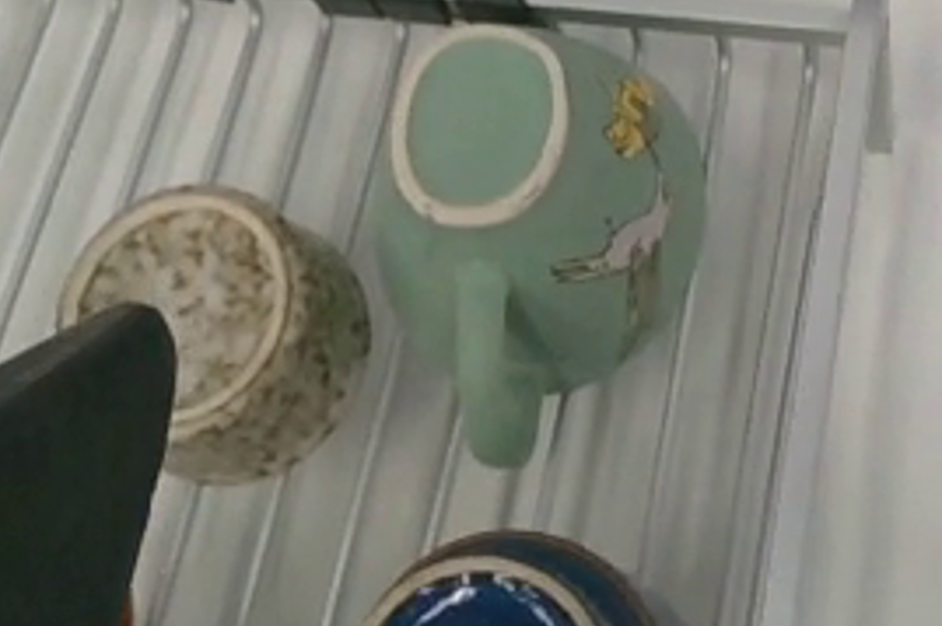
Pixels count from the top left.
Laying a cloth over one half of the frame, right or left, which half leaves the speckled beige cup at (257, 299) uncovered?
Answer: right
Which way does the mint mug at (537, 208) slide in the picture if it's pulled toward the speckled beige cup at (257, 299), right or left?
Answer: left
